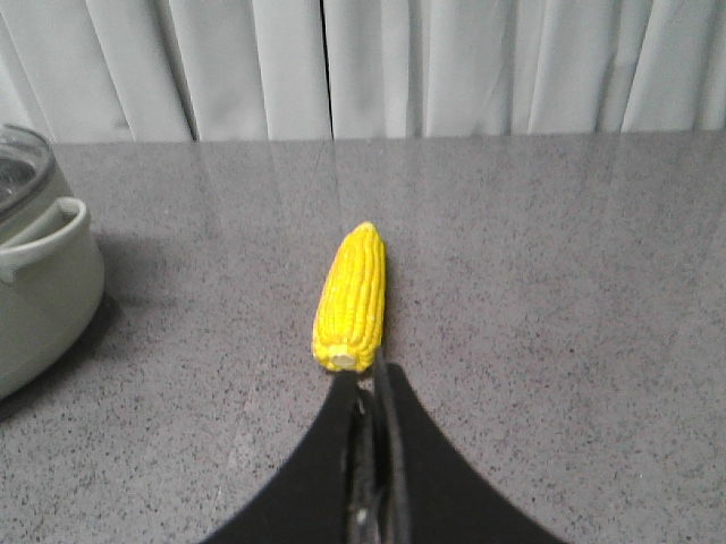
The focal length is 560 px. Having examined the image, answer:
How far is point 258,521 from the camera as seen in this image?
0.065 m

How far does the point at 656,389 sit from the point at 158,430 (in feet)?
1.128

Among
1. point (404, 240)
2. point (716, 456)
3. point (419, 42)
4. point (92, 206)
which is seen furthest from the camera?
point (419, 42)

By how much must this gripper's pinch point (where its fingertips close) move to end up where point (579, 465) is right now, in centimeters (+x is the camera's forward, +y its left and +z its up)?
(22.9, -13.2, -9.5)

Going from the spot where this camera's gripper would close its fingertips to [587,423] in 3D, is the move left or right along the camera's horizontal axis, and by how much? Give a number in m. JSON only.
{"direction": "right", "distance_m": 0.147}

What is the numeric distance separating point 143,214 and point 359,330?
35.3 cm

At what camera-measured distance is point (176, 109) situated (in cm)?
77.0

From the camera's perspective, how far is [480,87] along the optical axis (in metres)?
0.725

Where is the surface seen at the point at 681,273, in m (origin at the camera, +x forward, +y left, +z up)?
(0.495, -0.282, -0.013)

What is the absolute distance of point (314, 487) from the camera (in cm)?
7.3

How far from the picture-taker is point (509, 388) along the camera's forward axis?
0.398 m

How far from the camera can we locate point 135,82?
0.743m

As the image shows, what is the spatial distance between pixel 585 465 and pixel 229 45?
0.628 meters

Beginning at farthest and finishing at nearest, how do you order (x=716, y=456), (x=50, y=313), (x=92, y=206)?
(x=92, y=206) > (x=50, y=313) > (x=716, y=456)

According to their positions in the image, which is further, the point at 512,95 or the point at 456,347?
the point at 512,95

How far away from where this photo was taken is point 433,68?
711 mm

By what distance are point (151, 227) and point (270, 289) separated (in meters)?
0.187

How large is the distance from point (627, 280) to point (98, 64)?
0.684 m

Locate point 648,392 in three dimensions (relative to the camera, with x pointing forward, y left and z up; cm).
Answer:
(38.9, -19.9, -9.2)

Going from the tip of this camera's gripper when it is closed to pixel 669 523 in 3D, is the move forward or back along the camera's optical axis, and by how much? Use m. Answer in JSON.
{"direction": "forward", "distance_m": 0.196}

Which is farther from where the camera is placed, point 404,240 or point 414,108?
point 414,108

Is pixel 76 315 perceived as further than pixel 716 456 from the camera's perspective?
Yes

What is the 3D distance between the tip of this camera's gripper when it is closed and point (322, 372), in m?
0.309

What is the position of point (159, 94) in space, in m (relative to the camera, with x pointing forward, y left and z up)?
(0.756, 0.269, 0.221)

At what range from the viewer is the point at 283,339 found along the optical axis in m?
0.451

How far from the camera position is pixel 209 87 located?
0.751 m

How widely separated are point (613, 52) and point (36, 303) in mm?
676
